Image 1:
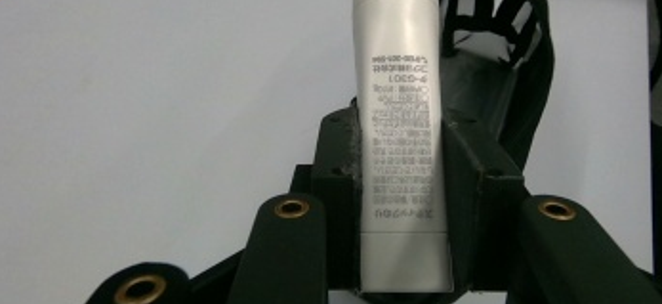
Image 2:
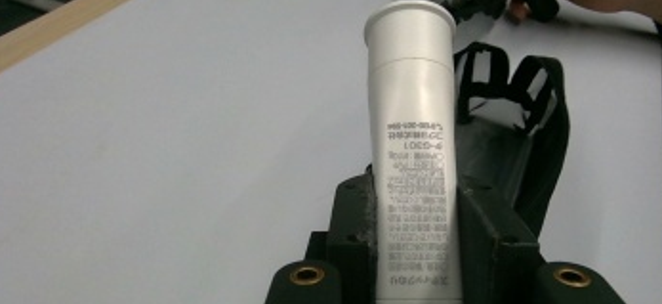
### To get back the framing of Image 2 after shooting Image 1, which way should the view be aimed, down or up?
up

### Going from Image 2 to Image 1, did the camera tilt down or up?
down

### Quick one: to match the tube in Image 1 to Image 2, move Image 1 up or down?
down

